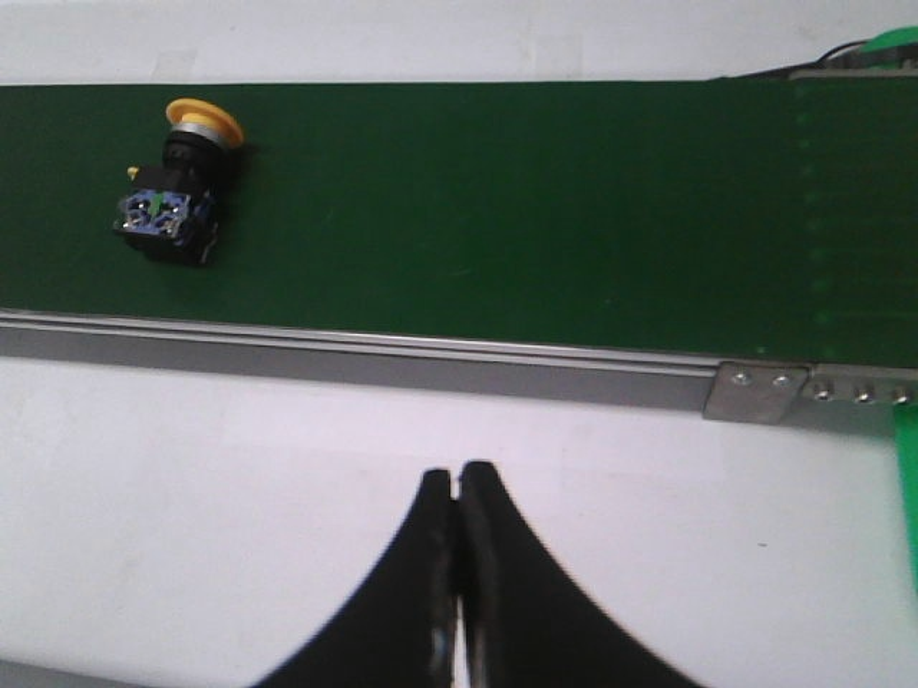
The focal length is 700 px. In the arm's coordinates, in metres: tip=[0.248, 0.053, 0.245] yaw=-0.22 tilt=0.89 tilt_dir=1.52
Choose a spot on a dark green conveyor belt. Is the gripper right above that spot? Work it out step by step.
Dark green conveyor belt: at (722, 218)
Spot straight below the gripper: (572, 645)
Error right in the image ≈ 0.087 m
Error up in the image ≈ 0.160 m
Image right, in the arm's axes = (cos(yaw), sin(yaw)) = (cos(-0.22), sin(-0.22)) = (0.976, -0.218)
Image up, in the arm's axes = (-sin(yaw), cos(yaw)) = (0.218, 0.976)
Move = error right × image right + error up × image up = 0.087 × (0.976, -0.218) + 0.160 × (0.218, 0.976) = (0.120, 0.137) m
Goal = tip + move = (0.248, 0.053) + (0.120, 0.137) = (0.368, 0.190) m
Length of the move = √(0.120² + 0.137²) = 0.182 m
Lined up (within 0.02 m)? 0.182 ≥ 0.02, so no
